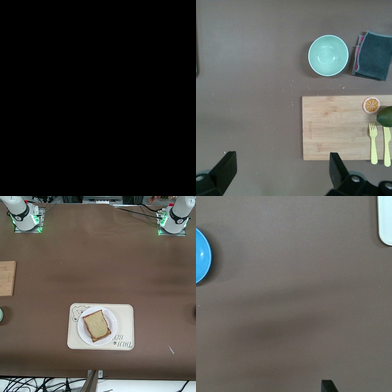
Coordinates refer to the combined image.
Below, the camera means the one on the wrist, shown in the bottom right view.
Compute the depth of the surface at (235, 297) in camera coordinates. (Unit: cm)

50.8 cm from the camera.

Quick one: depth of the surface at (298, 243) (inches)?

That's 19.5 in.

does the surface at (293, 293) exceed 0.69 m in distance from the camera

no

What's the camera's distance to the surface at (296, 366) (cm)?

It's 55.9 cm away.

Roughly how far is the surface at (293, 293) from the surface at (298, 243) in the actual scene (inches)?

Estimated: 4.6 in.

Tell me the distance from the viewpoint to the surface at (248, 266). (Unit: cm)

49.6 cm or so.

